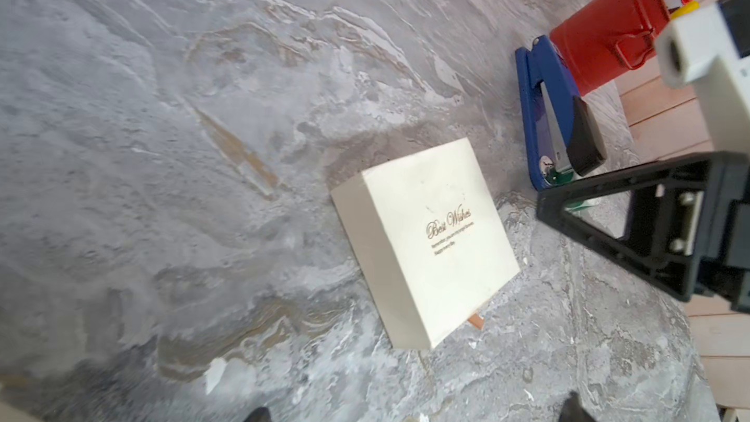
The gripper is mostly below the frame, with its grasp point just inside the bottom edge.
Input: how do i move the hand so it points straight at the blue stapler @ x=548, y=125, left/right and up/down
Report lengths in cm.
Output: right 13.3 centimetres / up 0.6 centimetres
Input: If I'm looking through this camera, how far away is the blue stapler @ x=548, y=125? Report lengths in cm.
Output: 35.0 centimetres
